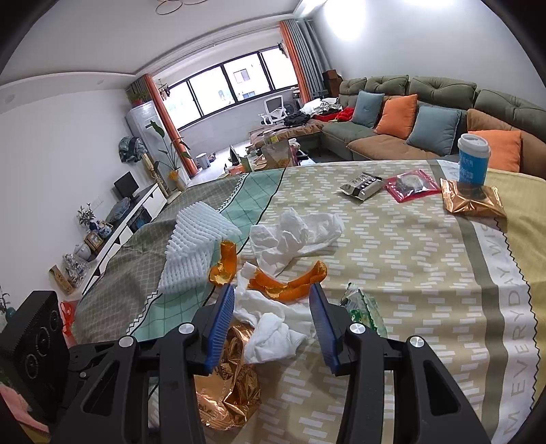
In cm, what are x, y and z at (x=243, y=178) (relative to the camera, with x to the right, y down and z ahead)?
(-5.3, -11.4, 40.9)

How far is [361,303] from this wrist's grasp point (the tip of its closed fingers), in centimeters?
6.5

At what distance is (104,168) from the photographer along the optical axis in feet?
6.335

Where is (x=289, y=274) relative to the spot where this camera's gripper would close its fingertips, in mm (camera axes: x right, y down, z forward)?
(18, 2, 73)

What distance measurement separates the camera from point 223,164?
3.396 metres

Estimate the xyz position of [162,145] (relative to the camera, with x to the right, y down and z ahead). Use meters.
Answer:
(-1.690, -1.416, 2.791)

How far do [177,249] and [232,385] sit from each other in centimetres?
17.8

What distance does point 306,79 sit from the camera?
8.855ft

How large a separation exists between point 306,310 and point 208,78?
201.49 inches

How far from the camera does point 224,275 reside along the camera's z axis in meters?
0.217

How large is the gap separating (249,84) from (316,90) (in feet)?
6.010

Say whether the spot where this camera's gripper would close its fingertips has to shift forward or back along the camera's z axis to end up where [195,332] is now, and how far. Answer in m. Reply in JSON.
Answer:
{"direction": "back", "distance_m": 0.055}

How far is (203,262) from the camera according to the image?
234mm

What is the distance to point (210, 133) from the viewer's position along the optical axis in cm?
416.2

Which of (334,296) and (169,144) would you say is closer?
(334,296)

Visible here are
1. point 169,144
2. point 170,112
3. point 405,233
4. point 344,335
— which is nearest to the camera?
point 344,335

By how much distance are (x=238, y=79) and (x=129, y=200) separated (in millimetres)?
3544

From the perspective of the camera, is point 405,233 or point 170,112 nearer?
point 405,233

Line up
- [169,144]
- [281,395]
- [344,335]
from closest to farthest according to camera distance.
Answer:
[344,335] < [281,395] < [169,144]

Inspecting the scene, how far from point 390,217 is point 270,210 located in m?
0.167

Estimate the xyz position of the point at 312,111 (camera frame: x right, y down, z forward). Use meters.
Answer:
(0.557, -1.592, 2.334)

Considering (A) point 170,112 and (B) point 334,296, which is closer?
(B) point 334,296

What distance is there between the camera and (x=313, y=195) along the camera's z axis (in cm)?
29.9

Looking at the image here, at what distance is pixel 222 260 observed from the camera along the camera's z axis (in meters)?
0.235

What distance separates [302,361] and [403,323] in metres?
0.080

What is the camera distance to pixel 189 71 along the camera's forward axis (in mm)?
3290

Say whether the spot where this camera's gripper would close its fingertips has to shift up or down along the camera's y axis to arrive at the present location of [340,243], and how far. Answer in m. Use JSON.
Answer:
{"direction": "up", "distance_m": 0.028}
